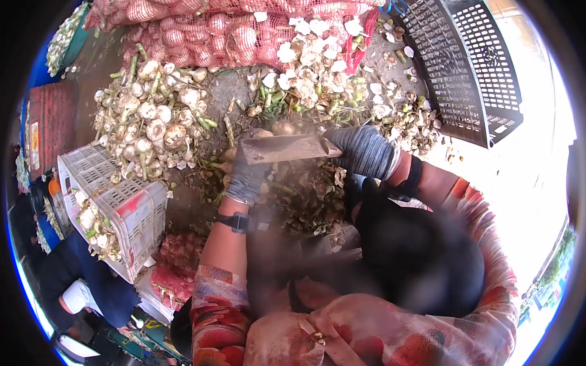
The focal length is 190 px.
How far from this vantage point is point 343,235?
612mm

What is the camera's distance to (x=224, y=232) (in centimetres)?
30.6

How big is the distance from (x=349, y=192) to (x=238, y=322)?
1.308 ft

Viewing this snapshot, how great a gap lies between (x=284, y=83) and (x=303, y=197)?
11.75 inches

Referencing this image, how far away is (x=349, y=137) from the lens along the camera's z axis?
0.945ft

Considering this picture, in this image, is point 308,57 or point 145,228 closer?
point 308,57

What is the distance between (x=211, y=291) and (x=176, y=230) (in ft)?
1.694

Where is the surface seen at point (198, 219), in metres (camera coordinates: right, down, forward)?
(-0.338, 0.129, 0.610)

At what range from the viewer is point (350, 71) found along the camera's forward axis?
0.382 m

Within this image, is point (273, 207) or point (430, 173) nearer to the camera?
point (430, 173)

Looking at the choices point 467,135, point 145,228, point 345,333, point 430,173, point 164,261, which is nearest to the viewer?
point 345,333

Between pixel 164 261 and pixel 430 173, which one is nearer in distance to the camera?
pixel 430 173

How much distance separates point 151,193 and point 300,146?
20.38 inches

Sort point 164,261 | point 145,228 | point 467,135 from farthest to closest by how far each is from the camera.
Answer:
point 164,261 → point 145,228 → point 467,135

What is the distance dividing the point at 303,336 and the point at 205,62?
546 millimetres

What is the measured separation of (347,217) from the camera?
0.509m

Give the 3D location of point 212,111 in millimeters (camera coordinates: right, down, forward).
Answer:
(-230, -206, 481)

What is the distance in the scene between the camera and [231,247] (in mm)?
303

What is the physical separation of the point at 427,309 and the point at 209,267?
464 millimetres

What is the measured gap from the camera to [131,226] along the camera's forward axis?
39.2 cm

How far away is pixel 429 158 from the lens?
0.487 m

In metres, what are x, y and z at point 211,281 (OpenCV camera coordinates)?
(-0.132, 0.159, 0.255)

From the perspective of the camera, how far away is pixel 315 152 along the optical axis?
0.299 m
